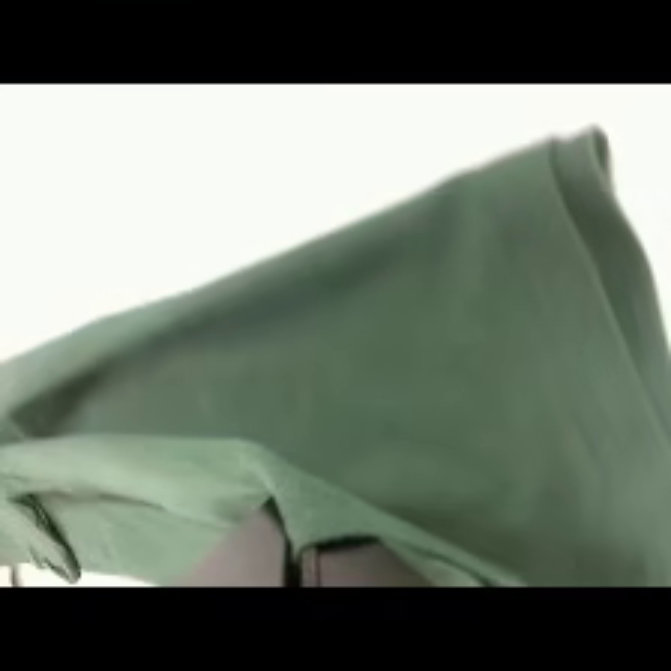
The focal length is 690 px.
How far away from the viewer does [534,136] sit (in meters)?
0.197

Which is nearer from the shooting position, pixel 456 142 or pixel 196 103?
pixel 456 142

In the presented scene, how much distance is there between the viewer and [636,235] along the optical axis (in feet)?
0.614

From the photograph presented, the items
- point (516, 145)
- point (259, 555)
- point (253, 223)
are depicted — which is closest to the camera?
point (259, 555)

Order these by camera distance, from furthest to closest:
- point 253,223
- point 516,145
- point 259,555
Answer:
point 253,223
point 516,145
point 259,555

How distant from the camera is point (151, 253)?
0.350 metres

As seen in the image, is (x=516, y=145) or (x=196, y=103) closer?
(x=516, y=145)

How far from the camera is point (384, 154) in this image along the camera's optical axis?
0.767 ft

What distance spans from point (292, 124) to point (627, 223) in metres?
0.128

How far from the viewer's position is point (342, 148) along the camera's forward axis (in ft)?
0.806

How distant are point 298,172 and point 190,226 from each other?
0.077 metres

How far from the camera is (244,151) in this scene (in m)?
0.282

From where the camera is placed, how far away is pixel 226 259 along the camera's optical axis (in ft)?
1.019

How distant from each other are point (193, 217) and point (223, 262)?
26 mm

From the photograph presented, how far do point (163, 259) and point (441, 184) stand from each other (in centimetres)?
16.7

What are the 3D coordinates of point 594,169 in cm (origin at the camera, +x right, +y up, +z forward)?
(8.3, 5.6, 18.9)

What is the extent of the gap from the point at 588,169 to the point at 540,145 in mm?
16

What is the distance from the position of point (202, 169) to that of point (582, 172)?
0.168 meters

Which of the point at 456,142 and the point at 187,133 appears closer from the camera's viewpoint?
the point at 456,142

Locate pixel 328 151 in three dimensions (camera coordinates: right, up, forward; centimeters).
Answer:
(1.3, 8.1, 25.1)

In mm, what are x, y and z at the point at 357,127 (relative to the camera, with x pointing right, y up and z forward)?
(23, 85, 239)

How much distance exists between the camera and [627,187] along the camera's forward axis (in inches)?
7.26

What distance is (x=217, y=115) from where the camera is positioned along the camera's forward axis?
11.31 inches
